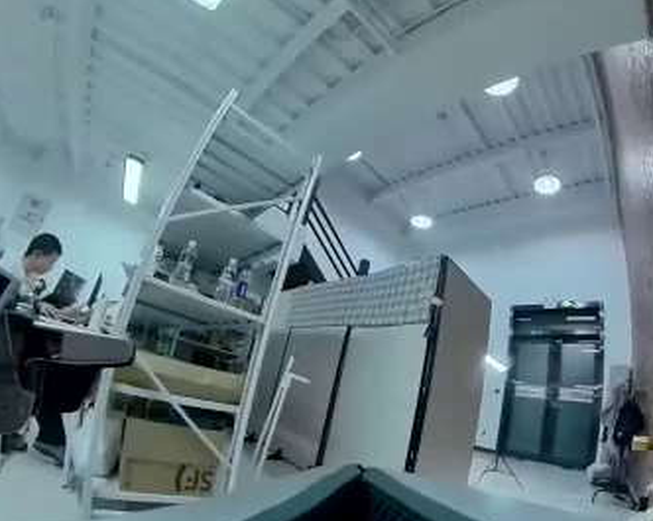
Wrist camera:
**Question:** How far is the spot at pixel (217, 352) beyond the spot at pixel (449, 59) as seen from the camera (m)? No need to be exact. Format: JSON
**Answer:** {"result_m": 3.0}

**Question:** How far off is the spot at pixel (565, 309) from whoever took this picture (m)? No need to be exact. Format: JSON
**Answer:** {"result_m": 4.6}

**Question:** Please identify which of the spot at pixel (587, 266) and the spot at pixel (278, 468) is nearest the camera. Format: JSON
**Answer:** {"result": "spot at pixel (278, 468)"}

**Question:** Estimate how far from the lens the spot at pixel (280, 323) is. I need it in m. No need to be exact. Format: JSON
**Answer:** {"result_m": 3.5}

**Question:** If you measured straight from the spot at pixel (168, 199) to the spot at pixel (217, 352) with a ruler, what would you get (m)? No need to be exact. Format: JSON
**Answer:** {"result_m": 3.9}

